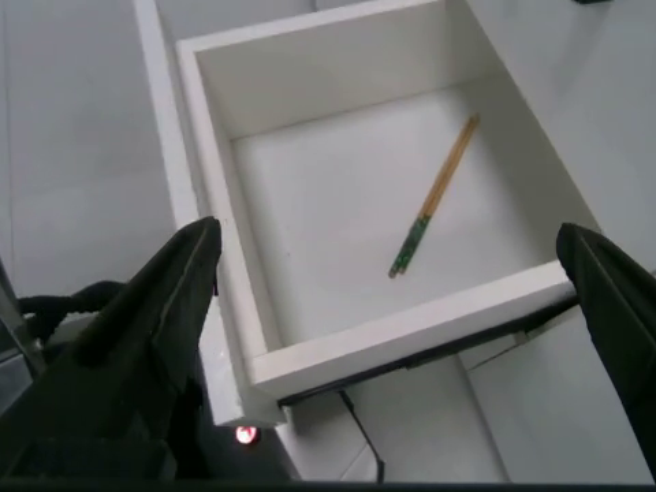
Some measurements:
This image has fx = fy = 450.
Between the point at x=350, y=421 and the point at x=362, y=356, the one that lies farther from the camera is the point at x=350, y=421.
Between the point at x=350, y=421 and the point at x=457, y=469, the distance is 32.3 cm.
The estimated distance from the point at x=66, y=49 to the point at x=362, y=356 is 122.6 cm.
